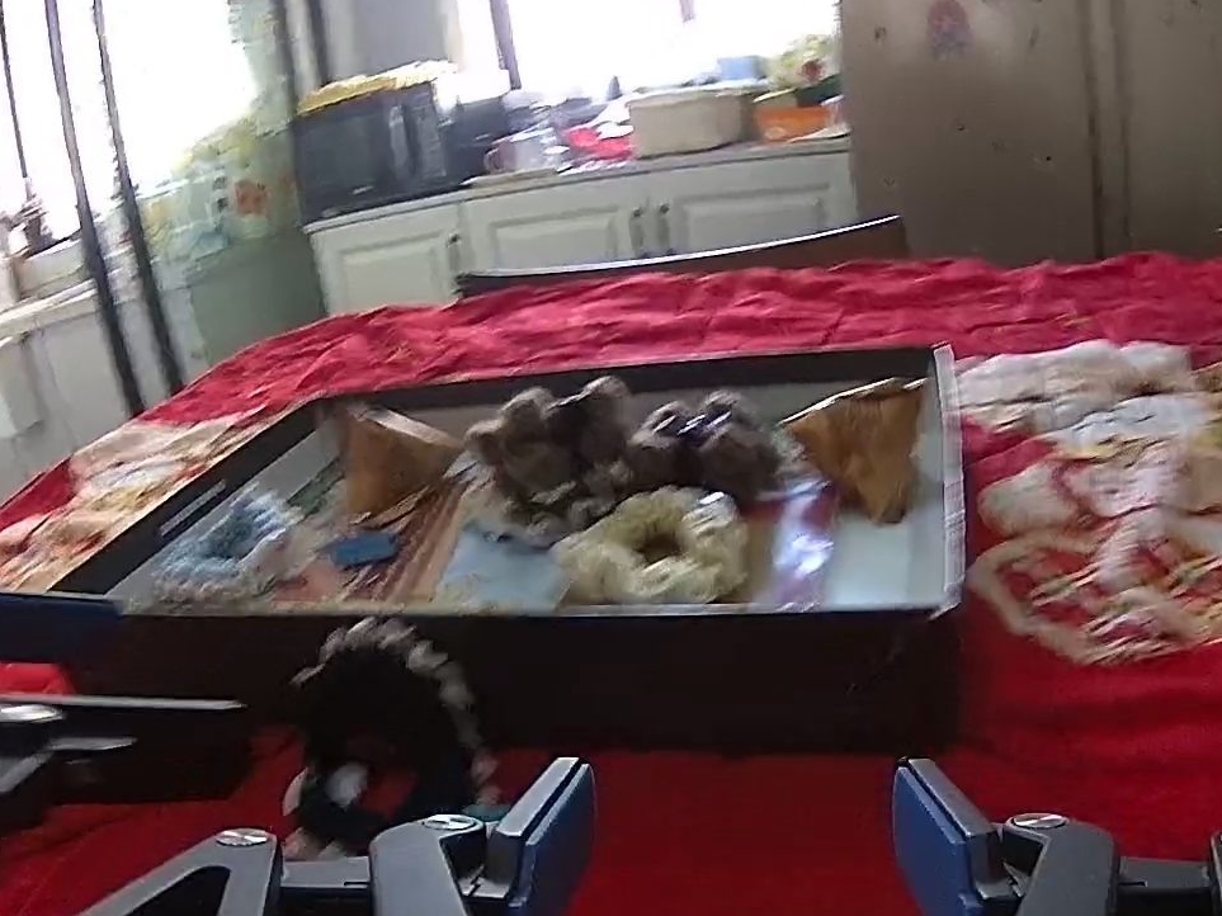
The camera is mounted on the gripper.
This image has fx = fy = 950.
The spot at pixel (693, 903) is 0.000m above the work surface.
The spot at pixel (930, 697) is 0.017m above the work surface.
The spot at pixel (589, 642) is 0.033m above the work surface.
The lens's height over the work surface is 0.156m.
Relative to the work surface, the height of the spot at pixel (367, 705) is 0.019m.
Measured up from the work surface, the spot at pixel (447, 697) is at 0.024m.
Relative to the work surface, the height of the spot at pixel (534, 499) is 0.020m.
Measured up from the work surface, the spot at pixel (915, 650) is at 0.030m.
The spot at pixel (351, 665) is 0.030m above the work surface.
